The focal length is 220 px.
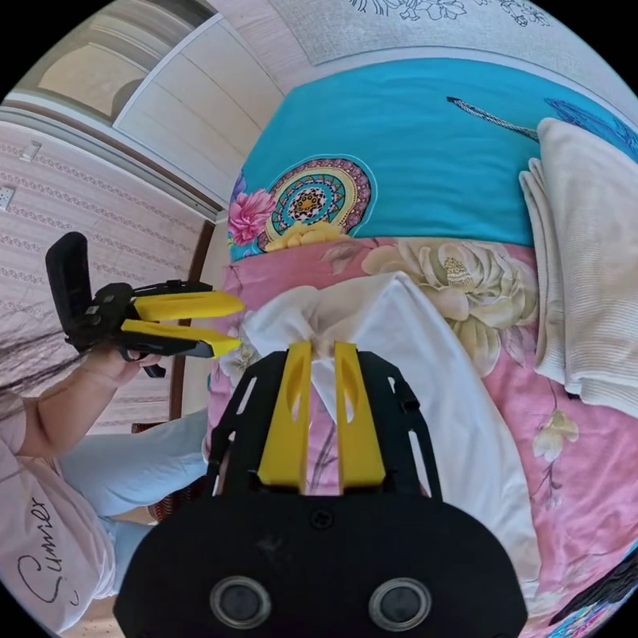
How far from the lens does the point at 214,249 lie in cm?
135.8

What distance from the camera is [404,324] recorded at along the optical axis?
0.199m

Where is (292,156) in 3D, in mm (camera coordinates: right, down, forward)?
(-46, -281, 330)

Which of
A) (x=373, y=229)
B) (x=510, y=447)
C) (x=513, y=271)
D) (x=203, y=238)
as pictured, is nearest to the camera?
(x=510, y=447)

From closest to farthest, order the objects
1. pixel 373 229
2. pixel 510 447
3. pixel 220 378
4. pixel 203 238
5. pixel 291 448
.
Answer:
pixel 291 448, pixel 510 447, pixel 373 229, pixel 220 378, pixel 203 238

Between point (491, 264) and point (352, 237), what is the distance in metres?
0.156

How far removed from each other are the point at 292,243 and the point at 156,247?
4.090 ft

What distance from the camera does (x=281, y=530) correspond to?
3.6cm

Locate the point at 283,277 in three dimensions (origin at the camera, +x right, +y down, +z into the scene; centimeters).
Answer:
(-4.5, -5.2, 27.8)

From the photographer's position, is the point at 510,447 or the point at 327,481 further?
the point at 327,481

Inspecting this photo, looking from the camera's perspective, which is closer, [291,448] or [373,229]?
[291,448]

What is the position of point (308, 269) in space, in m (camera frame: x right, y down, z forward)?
(-0.013, -0.059, 0.263)

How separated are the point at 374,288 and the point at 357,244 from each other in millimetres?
69

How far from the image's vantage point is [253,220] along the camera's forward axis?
34.4cm

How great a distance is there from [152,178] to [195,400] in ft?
4.341

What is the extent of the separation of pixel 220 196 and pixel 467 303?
1.503 m

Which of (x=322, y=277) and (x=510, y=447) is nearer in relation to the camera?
(x=510, y=447)

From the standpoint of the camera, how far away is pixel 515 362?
0.157 m

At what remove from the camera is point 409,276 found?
0.214m

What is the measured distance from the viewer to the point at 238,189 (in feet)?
1.214

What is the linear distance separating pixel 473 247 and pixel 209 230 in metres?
1.601

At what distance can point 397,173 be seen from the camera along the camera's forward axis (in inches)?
9.77

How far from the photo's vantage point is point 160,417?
1.080 metres
